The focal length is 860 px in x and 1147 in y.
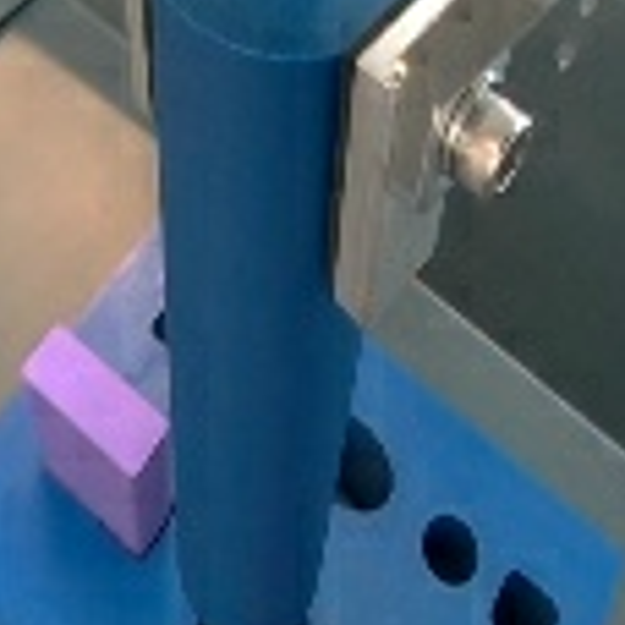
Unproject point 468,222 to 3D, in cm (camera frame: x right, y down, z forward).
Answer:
(7.7, -3.4, 43.5)

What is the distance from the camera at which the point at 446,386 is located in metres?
0.437

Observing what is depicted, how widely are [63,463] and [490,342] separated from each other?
0.231 m

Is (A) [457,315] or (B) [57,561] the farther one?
(A) [457,315]

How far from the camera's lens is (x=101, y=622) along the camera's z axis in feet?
1.021

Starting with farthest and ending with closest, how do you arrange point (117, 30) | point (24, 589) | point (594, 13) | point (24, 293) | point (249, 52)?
point (117, 30)
point (24, 293)
point (594, 13)
point (24, 589)
point (249, 52)

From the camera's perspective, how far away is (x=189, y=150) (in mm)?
130

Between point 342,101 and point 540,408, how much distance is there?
340mm

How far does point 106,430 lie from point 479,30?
207mm

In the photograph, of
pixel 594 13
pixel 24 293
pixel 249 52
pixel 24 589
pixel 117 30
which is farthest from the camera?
pixel 117 30

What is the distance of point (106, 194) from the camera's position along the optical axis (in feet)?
1.517

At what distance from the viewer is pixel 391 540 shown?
34.2 cm

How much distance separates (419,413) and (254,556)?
18.3 cm

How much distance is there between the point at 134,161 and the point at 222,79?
0.369m

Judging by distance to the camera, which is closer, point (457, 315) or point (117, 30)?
point (457, 315)

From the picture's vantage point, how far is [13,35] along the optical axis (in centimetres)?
50.6

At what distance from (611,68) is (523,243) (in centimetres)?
7.7

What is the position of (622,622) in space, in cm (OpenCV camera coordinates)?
(13.8, 10.5, 39.4)

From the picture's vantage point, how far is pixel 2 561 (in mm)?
316

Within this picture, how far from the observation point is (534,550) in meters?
0.349

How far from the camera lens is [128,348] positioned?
363 millimetres

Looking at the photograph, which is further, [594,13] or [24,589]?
[594,13]

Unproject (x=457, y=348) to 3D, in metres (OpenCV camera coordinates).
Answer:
(0.074, 0.014, 0.448)
